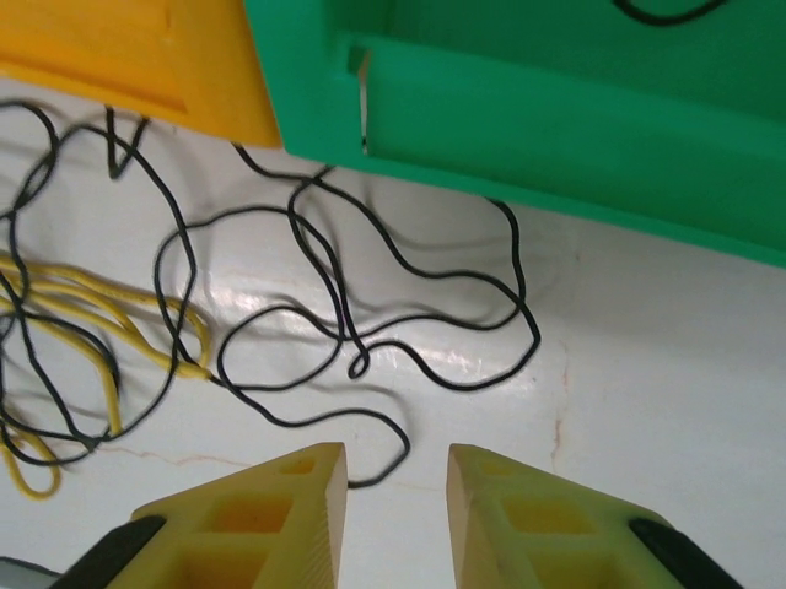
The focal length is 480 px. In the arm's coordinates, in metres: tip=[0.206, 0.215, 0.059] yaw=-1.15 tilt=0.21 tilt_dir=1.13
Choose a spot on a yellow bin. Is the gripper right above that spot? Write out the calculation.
Yellow bin: at (173, 60)
Where the gripper would land: (418, 363)
Gap right in the image ≈ -0.037 m
Gap up in the image ≈ 0.074 m
Image right, in the arm's axes = (cos(yaw), sin(yaw)) = (cos(-1.15), sin(-1.15)) = (0.408, -0.913)
Image up, in the arm's axes = (-sin(yaw), cos(yaw)) = (0.913, 0.408)
Move = gap right × image right + gap up × image up = -0.037 × (0.408, -0.913) + 0.074 × (0.913, 0.408) = (0.052, 0.064) m
Goal = tip + move = (0.206, 0.215) + (0.052, 0.064) = (0.258, 0.279) m
Length of the move = √(0.052² + 0.064²) = 0.082 m
Lined up (within 0.02 m)? 0.082 ≥ 0.02, so no
